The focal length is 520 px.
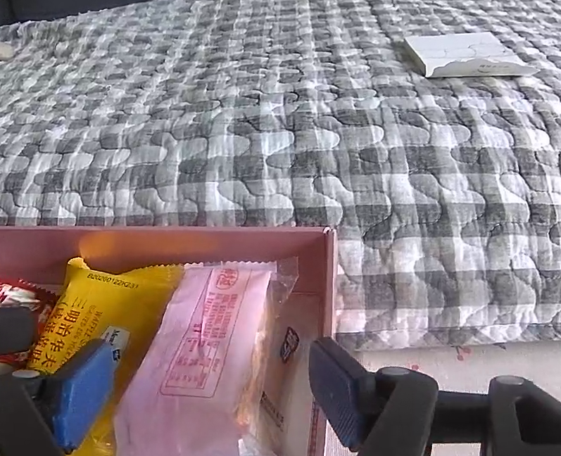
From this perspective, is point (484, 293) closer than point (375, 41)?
Yes

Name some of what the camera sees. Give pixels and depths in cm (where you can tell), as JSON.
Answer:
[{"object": "long pink wafer pack", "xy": [197, 367], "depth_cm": 15.8}, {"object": "pink box", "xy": [314, 269]}, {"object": "white booklet", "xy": [466, 54], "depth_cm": 35.4}]

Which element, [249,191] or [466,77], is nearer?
[249,191]

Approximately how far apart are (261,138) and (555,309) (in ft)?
0.61

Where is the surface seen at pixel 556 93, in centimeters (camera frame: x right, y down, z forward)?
(18.9, -8.9, 31.2)

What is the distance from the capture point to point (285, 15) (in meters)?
0.52

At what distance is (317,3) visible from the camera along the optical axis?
541 millimetres

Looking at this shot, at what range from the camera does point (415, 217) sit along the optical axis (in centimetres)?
26.1

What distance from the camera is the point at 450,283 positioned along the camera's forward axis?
250 mm

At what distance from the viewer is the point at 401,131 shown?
0.29 meters

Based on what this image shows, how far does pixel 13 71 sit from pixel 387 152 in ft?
1.47

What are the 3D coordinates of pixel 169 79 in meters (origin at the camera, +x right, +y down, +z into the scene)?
(-0.089, -0.122, 0.412)

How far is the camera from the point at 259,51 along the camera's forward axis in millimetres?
429

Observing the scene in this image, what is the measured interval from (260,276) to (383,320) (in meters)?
0.08

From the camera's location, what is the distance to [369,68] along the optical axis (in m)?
0.36

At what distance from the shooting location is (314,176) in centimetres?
27.7

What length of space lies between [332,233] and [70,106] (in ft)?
0.88

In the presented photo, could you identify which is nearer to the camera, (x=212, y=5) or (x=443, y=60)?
(x=443, y=60)
